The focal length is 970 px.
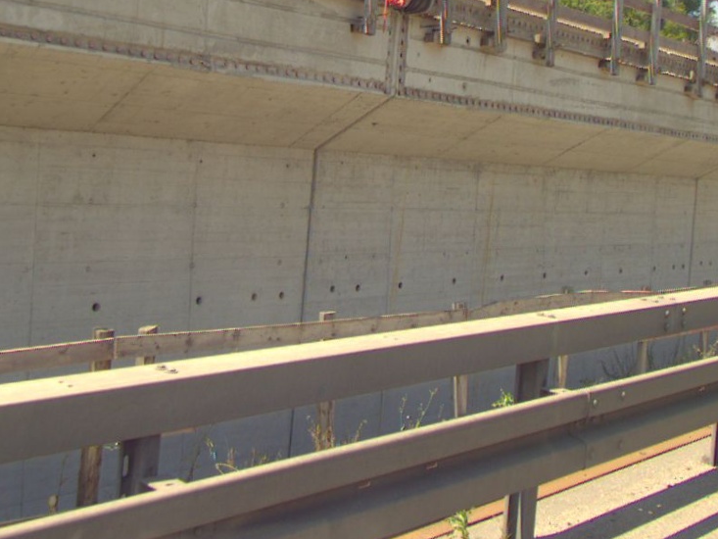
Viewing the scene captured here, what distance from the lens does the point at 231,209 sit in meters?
9.73

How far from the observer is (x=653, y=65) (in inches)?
543

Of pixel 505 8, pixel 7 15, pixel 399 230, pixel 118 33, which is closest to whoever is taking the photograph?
pixel 7 15

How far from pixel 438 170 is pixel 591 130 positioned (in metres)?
2.48

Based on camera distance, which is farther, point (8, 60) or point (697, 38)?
point (697, 38)

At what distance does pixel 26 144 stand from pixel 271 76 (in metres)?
2.24

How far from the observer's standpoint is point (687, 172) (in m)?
17.6

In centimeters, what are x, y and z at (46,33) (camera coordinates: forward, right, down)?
(685, -231, -166)

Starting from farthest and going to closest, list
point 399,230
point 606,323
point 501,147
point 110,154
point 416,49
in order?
point 606,323 > point 501,147 > point 399,230 > point 416,49 > point 110,154

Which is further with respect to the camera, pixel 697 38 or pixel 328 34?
pixel 697 38

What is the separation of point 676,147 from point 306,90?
8525mm

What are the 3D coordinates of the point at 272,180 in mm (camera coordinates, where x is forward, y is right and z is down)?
(10122, -904, -890)

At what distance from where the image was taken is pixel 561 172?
14434mm

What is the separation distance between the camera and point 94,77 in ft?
24.7

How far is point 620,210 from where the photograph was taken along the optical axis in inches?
627

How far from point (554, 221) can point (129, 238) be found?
24.5 ft

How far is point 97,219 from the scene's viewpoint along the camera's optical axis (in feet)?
28.1

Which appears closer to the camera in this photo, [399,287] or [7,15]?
[7,15]

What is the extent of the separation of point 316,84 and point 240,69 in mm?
1000

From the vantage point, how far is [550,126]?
498 inches

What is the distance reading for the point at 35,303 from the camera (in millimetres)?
8147

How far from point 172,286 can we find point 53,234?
54.9 inches

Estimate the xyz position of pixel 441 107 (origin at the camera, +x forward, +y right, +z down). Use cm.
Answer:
(1071, 89, -171)
